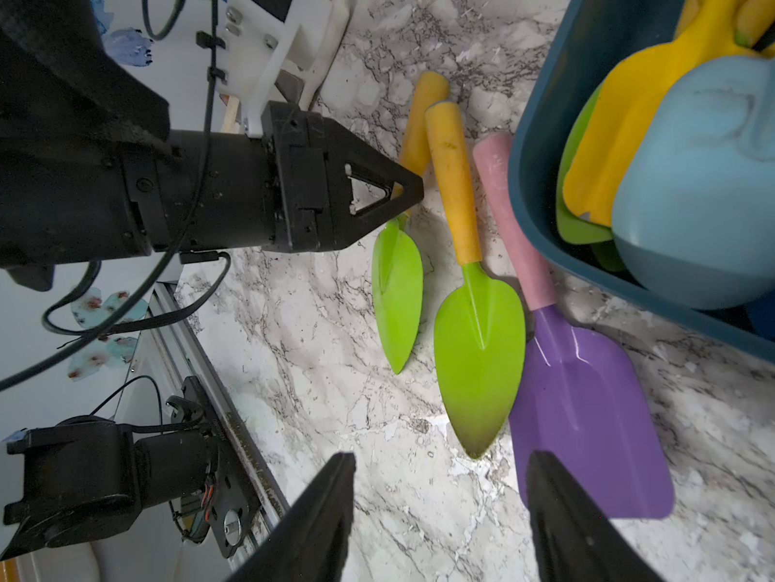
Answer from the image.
In which direction, leftward or rightward from the camera, would a sideways sweep of the light blue scoop at pixel column 751, row 166 bring it into contact with the green blade at pixel column 576, row 221? Leftward
To place a cup beside the purple shovel at pixel column 584, row 412 on the side away from the narrow green shovel at pixel column 397, row 287, should it go right or left of the purple shovel at pixel column 584, row 412 in the image? Right
If someone crossed the yellow shovel at pixel column 619, row 125 over to the gripper's opposite side, would it move left or right as seen by the camera? Left
Suppose a depth-based mist overlay is applied to the picture. Which of the yellow shovel at pixel column 619, row 125 or the narrow green shovel at pixel column 397, row 287 would be hidden less by the mist? The yellow shovel
To start with the rightmost of the two items in the image, which should the arm pick up, the yellow shovel at pixel column 619, row 125 or the narrow green shovel at pixel column 397, row 287? The yellow shovel
Which sideways nudge to the light blue scoop at pixel column 751, row 166 is the risky one with the green blade at pixel column 576, row 221 nearby, right or left from the camera's view? Left
